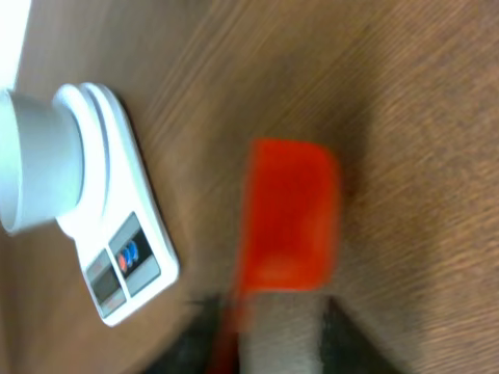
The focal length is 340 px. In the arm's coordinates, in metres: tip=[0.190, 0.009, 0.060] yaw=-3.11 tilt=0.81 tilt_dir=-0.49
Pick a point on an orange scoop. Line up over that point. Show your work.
Orange scoop: at (289, 212)
Where the gripper would land: (386, 259)
Gap right in the image: about -0.012 m
Gap up in the image: about 0.024 m
Image right, in the arm's axes = (cos(yaw), sin(yaw)) = (cos(-3.11), sin(-3.11)) = (-1.000, -0.032)
Image up, in the arm's axes = (-sin(yaw), cos(yaw)) = (0.032, -1.000)
Move = gap right * image right + gap up * image up = -0.012 * (-1.000, -0.032) + 0.024 * (0.032, -1.000) = (0.013, -0.024) m
Goal = tip + move = (0.190, 0.009) + (0.013, -0.024) = (0.203, -0.015) m
Length of the move = sqrt(0.013^2 + (-0.024)^2) = 0.027 m
Lined up before moving (within 0.02 m)? 0.027 >= 0.02, so no
